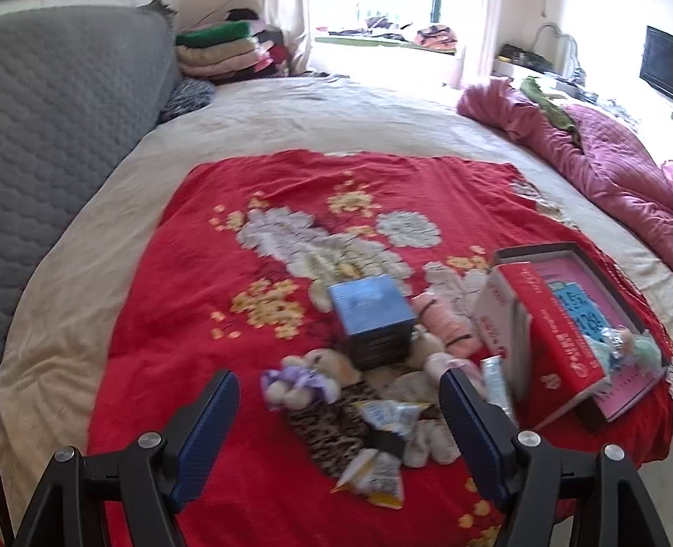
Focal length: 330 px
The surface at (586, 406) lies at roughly 0.28m from the camera.
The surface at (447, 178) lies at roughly 0.69m from the camera.
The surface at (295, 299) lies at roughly 0.41m from the camera.
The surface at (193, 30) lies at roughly 1.43m from the camera.
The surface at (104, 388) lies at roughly 0.28m from the camera.
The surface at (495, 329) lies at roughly 0.34m from the camera.
